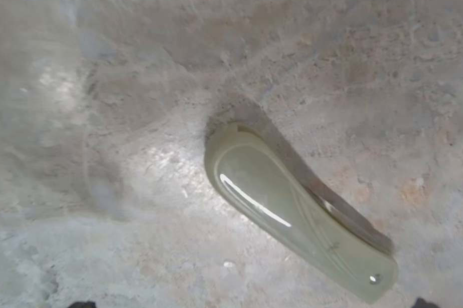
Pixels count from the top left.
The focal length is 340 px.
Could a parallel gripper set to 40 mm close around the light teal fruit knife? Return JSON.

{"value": true}

